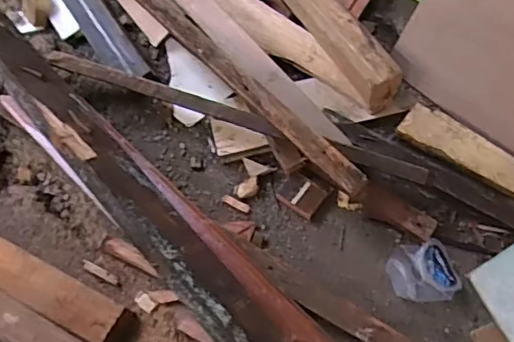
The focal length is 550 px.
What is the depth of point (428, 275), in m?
0.695
